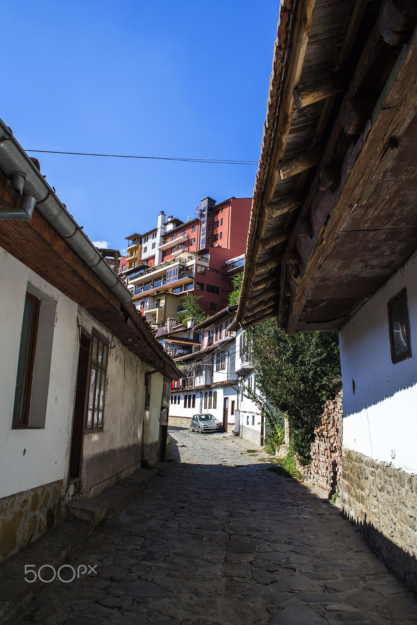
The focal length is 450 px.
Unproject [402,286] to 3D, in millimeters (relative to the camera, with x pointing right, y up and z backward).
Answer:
(2077, 274, -4809)

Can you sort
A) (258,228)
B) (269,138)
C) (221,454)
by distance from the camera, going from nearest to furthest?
(269,138), (258,228), (221,454)

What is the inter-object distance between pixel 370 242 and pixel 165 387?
494 inches

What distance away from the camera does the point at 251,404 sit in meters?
26.0

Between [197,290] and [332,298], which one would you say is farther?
[197,290]

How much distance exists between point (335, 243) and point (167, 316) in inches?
2032

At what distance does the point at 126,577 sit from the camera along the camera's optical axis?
425 cm

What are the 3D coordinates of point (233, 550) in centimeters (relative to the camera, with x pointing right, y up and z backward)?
(29, -285, -537)

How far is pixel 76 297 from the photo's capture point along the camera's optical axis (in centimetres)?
558

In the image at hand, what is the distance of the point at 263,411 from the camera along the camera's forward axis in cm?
1628

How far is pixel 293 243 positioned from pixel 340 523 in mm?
4480

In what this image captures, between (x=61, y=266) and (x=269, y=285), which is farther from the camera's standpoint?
(x=269, y=285)

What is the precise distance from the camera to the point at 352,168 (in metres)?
2.94

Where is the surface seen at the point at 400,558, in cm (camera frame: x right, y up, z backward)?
(192, -246, -449)

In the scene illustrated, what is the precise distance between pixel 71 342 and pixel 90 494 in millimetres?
2571

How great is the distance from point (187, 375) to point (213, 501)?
108 feet

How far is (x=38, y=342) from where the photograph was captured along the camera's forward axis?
16.0ft

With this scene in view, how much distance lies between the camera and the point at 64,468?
17.8ft

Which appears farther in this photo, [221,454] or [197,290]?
[197,290]

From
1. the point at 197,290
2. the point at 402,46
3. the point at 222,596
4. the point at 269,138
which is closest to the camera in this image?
the point at 402,46

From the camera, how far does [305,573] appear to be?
15.1 ft

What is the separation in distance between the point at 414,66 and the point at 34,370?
4276 mm

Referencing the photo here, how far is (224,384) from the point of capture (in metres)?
32.8
